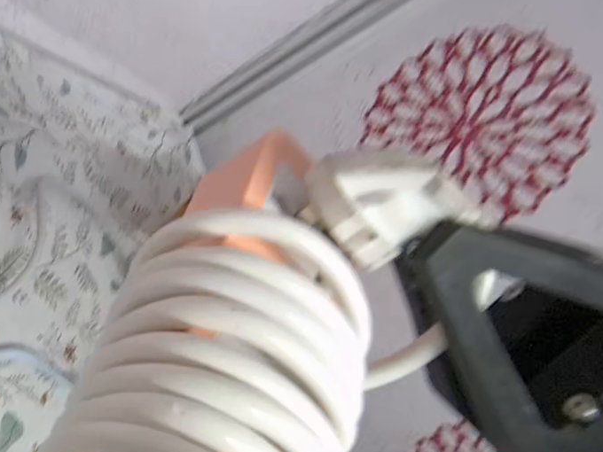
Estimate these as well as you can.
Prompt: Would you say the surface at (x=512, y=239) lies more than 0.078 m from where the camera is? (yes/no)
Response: Yes.

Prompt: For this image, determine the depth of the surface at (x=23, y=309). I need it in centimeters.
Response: 39.0

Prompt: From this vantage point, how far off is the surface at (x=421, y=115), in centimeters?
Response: 81.4

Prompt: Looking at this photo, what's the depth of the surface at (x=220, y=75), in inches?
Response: 33.8

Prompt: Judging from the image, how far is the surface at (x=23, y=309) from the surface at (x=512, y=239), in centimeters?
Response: 31.5

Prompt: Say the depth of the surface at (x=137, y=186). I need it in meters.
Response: 0.610

